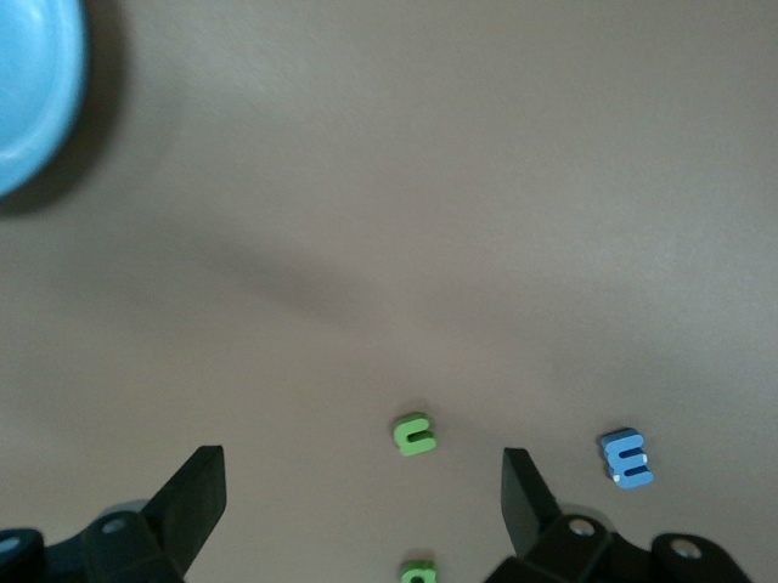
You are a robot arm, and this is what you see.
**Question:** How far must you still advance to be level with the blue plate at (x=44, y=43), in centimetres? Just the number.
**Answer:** 11.4

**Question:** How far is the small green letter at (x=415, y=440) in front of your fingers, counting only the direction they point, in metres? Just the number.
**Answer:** 0.139

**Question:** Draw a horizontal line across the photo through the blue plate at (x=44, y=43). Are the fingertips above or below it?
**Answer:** below

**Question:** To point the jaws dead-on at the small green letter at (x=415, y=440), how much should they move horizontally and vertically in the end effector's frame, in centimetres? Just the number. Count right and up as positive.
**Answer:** [2.5, -4.3]

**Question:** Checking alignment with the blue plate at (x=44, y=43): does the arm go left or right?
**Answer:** left

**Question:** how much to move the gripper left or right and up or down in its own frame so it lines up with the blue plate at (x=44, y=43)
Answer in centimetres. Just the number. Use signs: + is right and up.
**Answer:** [-18.4, 19.4]

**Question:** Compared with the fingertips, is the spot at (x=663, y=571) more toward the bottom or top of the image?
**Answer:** bottom

